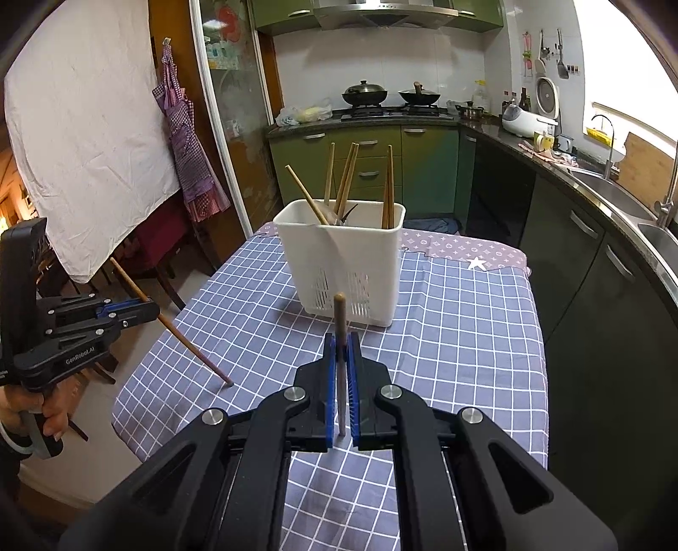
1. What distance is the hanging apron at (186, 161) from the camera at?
103.8cm
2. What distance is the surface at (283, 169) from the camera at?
168.4cm
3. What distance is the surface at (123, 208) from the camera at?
79.1cm
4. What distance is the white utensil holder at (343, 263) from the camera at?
29.4cm
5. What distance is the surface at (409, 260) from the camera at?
45.6cm
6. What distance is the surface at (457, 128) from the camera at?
136.5cm
